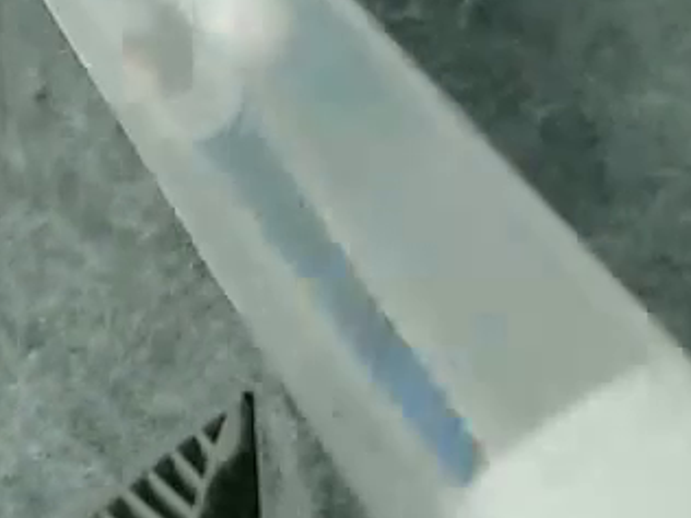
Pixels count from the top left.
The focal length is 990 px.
1. Straight-line distance, the point at column 543, row 99 to the point at column 650, row 191? Give it in millimeters.
41mm
2. Is distance camera to the point at column 574, row 178 smaller than 400mm? Return a boolean.
true
3. What's the spatial distance between the point at column 213, row 324 and the point at column 574, row 178? Give it in millimeters.
112mm
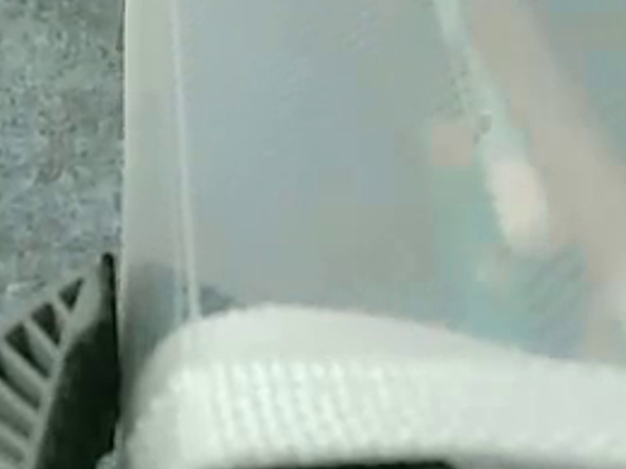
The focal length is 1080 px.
4. Straight-line distance, the point at column 99, row 15 to the point at column 477, row 398? Give it in millimeters.
178mm
5. Is distance camera to the point at column 477, row 398 smaller than 200mm? Return a boolean.
true
6. What's the spatial distance between the point at column 463, row 378 and the point at column 586, row 44? Give it in millimeters.
171mm
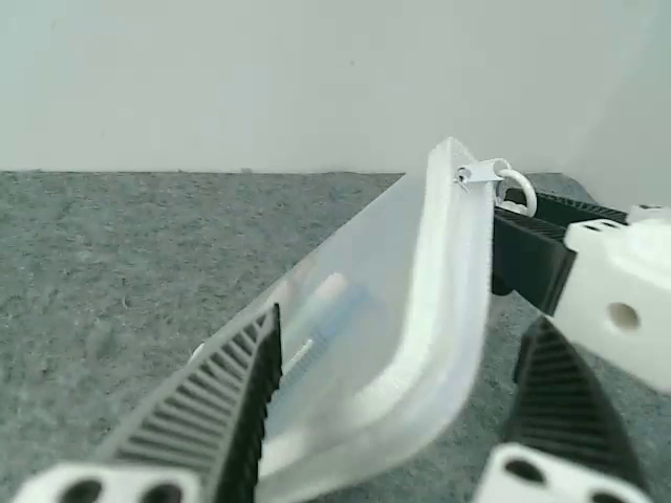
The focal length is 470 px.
7. Straight-line distance, the point at column 66, row 235 to the point at column 145, row 330? Give it in millimeters.
121mm
8. Is distance camera to the point at column 145, row 330 smaller than 100mm? Return a boolean.
false
9. What's the spatial distance between the point at column 26, row 126 and the point at column 454, row 94? Give it in millimeters.
431mm
